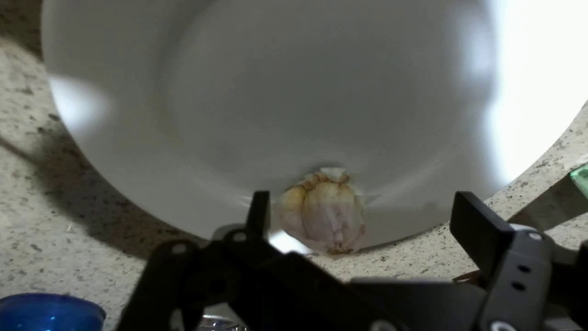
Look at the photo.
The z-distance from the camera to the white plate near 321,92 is 15.1 centimeters.
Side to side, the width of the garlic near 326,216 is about 4.5 centimeters.
